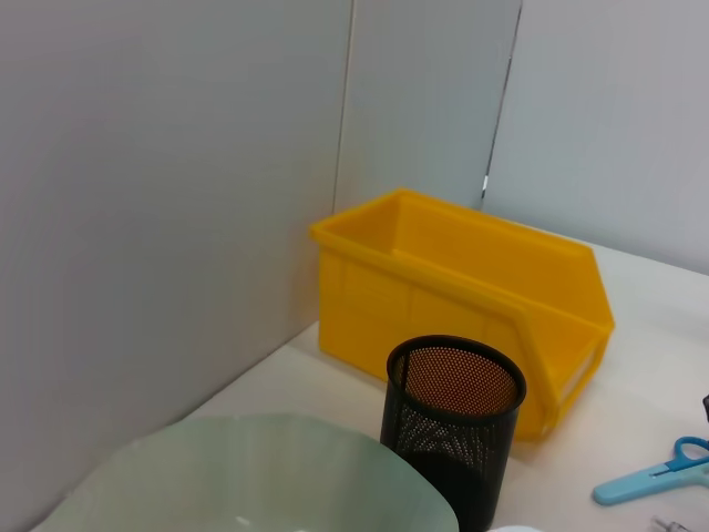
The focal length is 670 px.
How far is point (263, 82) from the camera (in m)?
0.46
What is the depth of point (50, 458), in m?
0.40
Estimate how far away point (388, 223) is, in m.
0.63
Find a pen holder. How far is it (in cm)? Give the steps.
Location: (453, 426)
Opposite edges: (383, 414), (510, 447)
Size in pixels = sqrt((510 - 383)**2 + (447 - 414)**2) = 131 px
True size ~ 7.6 cm
Distance = focal length * true size / size in pixels = 670 * 7.6 / 131 = 38.9 cm
